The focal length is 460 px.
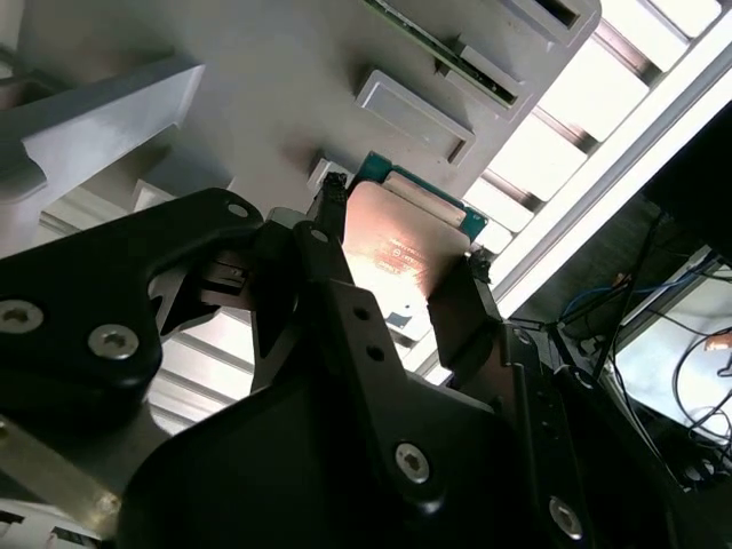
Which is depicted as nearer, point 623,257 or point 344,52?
point 344,52

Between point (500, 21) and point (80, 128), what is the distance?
6.68 inches

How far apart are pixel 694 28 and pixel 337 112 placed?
0.545 feet

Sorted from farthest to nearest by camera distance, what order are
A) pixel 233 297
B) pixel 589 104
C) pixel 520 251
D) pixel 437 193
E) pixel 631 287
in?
1. pixel 631 287
2. pixel 520 251
3. pixel 589 104
4. pixel 437 193
5. pixel 233 297

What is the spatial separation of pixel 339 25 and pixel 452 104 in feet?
0.204

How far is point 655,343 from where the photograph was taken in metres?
1.214

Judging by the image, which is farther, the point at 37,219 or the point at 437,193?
the point at 437,193

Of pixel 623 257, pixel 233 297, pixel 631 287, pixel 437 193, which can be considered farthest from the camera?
pixel 623 257

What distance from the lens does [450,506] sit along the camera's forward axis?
0.063 m

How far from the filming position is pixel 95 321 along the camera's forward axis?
0.065 m

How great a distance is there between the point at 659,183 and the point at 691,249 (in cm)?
20.8

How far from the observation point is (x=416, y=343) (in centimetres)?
30.5

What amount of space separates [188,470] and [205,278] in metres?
0.053

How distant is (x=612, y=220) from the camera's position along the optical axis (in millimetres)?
1179

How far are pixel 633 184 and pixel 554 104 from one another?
6.6 centimetres

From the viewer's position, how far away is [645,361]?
4.110 feet

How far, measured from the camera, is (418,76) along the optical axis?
208 mm

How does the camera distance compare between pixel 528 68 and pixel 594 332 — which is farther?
pixel 594 332

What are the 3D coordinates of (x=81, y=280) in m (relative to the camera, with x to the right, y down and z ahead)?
(-0.044, 0.001, 0.070)

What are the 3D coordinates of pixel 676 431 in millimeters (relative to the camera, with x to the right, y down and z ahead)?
(1055, 538, 1514)

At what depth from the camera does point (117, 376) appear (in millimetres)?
60

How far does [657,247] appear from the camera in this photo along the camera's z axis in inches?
47.25

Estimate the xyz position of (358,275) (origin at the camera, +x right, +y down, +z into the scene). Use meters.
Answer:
(-0.002, 0.001, 0.151)
